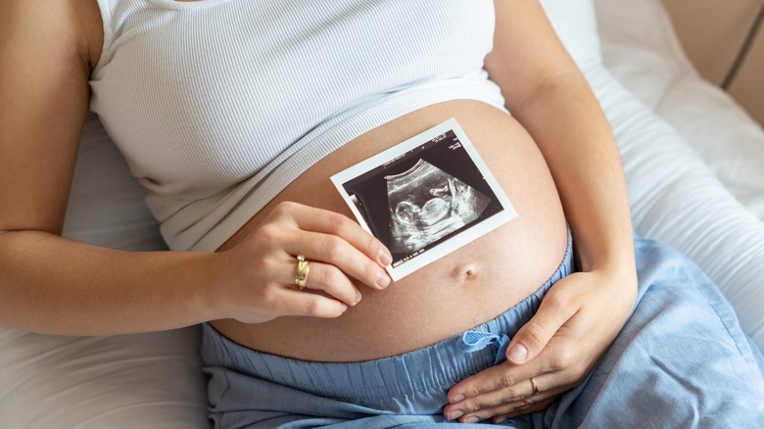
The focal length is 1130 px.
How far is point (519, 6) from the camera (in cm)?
99.8
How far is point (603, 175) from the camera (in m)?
0.946
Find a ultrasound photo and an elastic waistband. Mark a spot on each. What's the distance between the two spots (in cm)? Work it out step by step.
Ultrasound photo: pixel (425, 196), depth ≈ 85.1 cm
Elastic waistband: pixel (387, 369), depth ≈ 84.9 cm
Difference across the image ≈ 13.3 cm
Depth difference = 85.1 - 84.9 = 0.2 cm
Distance = √(difference across the image² + depth difference²) = √(13.3² + 0.2²) = 13.3 cm
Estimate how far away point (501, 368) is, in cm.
85.3
